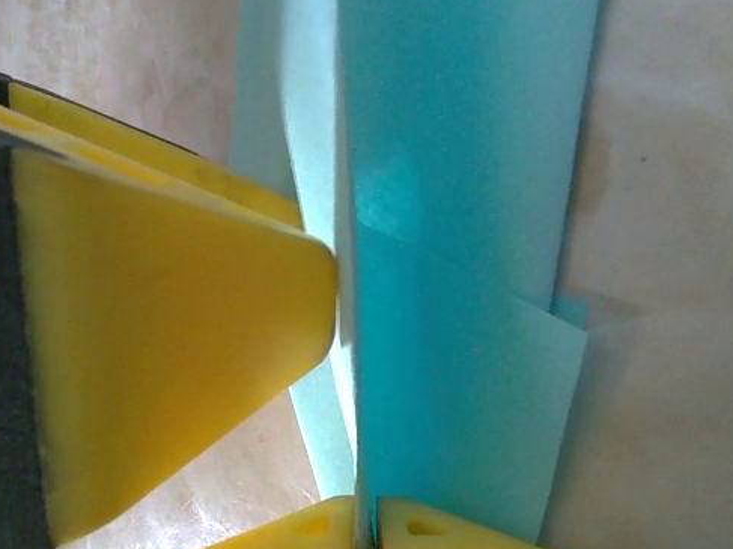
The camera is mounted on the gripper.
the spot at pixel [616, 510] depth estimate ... 0.070 m
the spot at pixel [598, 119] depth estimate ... 0.073 m
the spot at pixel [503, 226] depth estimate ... 0.080 m
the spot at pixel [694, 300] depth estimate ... 0.064 m
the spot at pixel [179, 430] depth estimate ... 0.060 m
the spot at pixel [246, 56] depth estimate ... 0.143 m
